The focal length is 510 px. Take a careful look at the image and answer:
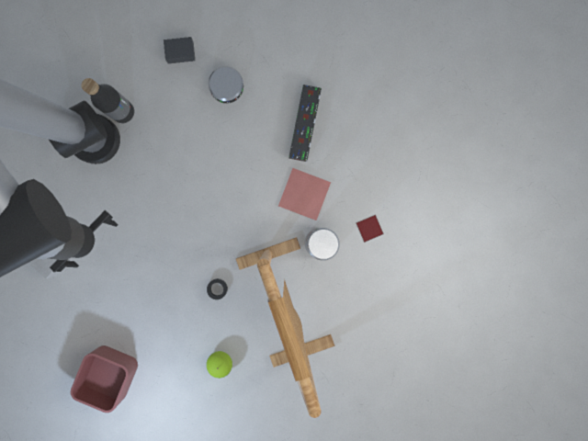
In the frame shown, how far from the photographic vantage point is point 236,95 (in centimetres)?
123.7

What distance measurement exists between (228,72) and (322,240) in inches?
18.46

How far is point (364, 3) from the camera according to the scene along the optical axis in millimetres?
1285

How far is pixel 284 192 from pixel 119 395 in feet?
2.017

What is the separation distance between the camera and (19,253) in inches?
24.14

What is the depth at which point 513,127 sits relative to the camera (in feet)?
4.237

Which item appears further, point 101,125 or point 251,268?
point 251,268

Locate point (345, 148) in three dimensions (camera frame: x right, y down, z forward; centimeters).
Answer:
(12.8, -17.9, 127.7)

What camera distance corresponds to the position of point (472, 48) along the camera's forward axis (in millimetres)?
1292

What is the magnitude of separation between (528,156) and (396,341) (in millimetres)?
561

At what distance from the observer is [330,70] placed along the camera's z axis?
1279 mm

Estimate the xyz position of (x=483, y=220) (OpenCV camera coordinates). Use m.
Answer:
(0.467, 0.001, 1.284)

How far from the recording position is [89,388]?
124.1 centimetres

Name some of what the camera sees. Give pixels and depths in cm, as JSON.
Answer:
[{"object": "box", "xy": [305, 123], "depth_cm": 124.1}, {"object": "tile", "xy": [369, 228], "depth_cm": 127.3}, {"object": "can", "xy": [226, 84], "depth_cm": 123.5}]

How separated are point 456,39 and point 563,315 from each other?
0.729m

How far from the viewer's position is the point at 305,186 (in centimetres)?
126.5
